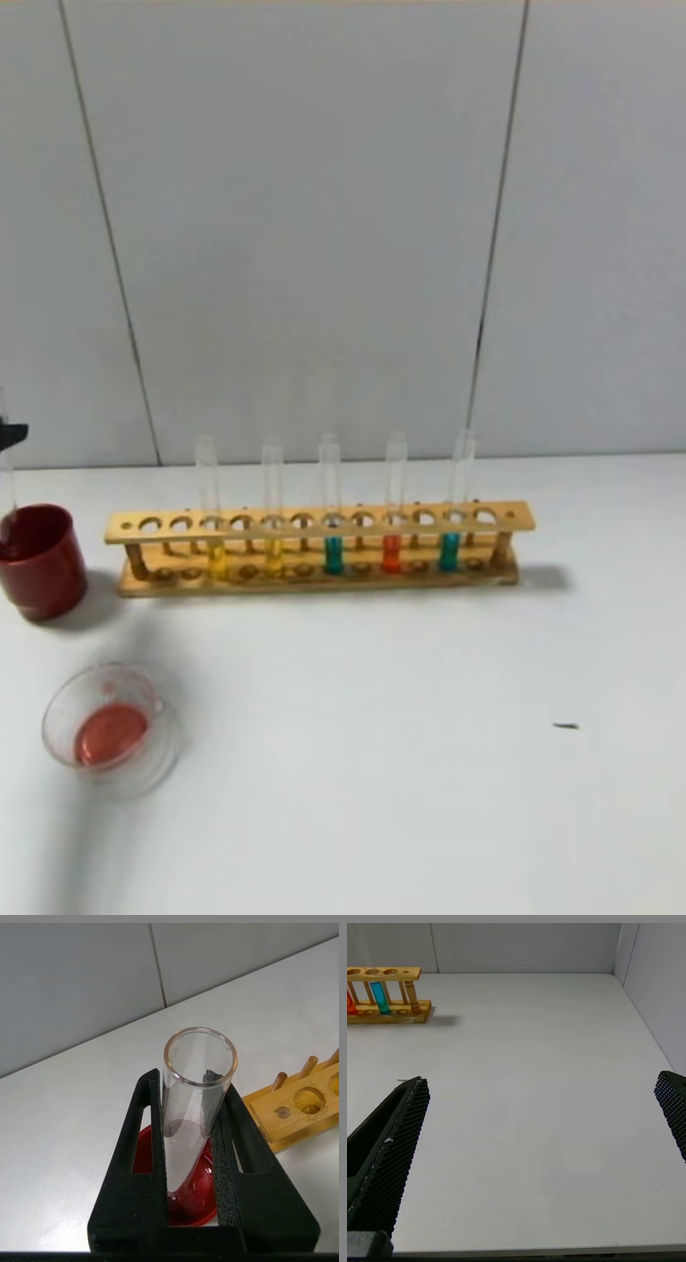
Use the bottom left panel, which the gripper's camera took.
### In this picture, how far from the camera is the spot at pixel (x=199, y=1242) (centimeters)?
6.2

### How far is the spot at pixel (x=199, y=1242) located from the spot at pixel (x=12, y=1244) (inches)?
12.8

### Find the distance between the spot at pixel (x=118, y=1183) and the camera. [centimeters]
7.9

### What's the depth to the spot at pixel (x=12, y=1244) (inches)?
12.1

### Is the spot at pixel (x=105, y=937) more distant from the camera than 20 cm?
Yes.

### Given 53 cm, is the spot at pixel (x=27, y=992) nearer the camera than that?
Yes.

